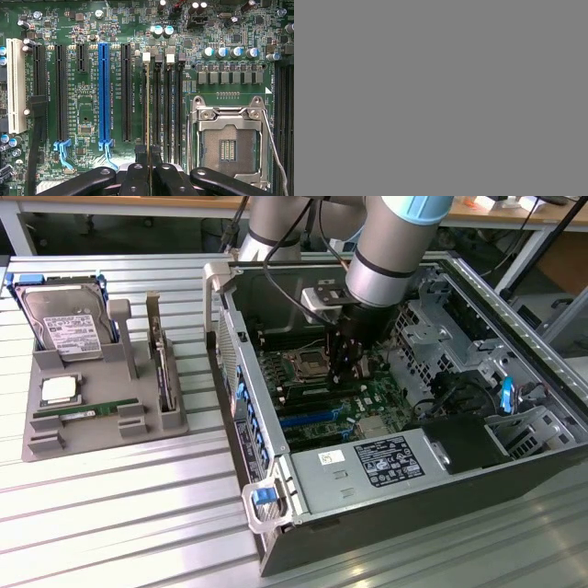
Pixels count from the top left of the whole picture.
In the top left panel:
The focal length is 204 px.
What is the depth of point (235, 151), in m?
0.190
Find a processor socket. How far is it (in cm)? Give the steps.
Location: (227, 141)
Opposite edges: (188, 142), (268, 142)
Apparent size = 268 - 188 = 80 px
Actual size: about 7.5 cm
Depth = focal length * actual size / apparent size = 204 * 7.5 / 80 = 19.1 cm
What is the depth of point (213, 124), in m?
0.186
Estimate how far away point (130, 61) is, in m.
0.184
